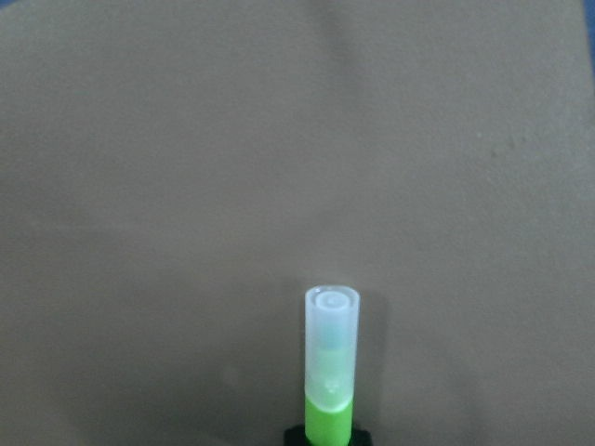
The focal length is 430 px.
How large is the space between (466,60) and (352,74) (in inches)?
1.13

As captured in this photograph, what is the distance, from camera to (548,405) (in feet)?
0.497

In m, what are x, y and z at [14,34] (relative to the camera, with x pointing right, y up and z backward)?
(-0.069, 0.047, -0.105)

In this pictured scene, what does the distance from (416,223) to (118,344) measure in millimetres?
101

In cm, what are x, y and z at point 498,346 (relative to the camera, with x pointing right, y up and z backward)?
(6.6, -4.0, -14.2)

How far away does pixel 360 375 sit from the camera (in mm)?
145

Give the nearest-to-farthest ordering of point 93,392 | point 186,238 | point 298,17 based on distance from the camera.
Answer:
point 298,17 → point 186,238 → point 93,392

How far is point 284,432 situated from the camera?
154 mm

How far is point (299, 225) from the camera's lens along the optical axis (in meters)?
0.125

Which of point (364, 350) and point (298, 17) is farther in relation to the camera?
point (364, 350)

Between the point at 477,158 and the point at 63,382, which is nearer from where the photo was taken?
the point at 477,158

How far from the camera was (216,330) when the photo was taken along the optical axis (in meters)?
0.138

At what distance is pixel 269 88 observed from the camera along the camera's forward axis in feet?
0.363

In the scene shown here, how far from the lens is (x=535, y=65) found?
109 mm

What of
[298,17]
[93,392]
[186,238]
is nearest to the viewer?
[298,17]

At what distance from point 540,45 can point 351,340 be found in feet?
0.304

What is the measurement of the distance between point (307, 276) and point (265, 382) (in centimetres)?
4.3

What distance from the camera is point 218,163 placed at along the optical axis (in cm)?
11.8

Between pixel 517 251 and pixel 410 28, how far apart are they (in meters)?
0.071

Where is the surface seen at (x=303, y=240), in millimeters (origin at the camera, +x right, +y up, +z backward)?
(2, -4, -126)

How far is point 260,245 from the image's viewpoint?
12.7 cm

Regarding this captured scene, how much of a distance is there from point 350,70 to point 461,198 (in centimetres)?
4.7

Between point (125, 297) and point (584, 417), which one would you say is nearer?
point (125, 297)
